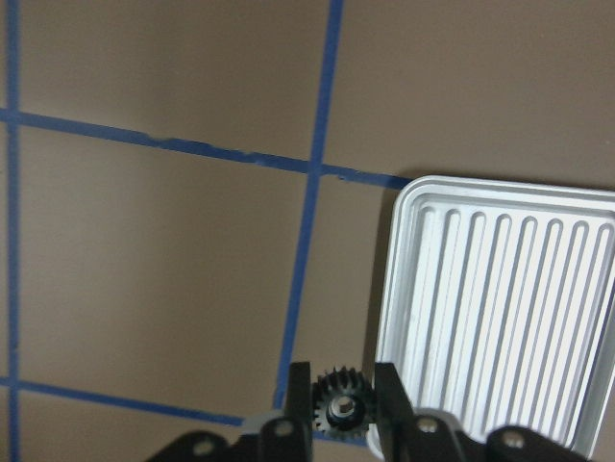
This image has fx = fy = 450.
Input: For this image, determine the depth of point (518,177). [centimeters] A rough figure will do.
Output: 34 cm.
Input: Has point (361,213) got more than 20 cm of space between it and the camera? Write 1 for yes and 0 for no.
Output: 1
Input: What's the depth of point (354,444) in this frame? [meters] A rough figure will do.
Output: 0.41 m.
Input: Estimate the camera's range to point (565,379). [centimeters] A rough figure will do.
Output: 37 cm.
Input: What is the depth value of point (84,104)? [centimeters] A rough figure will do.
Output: 34 cm.
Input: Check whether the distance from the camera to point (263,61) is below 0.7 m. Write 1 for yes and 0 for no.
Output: 1
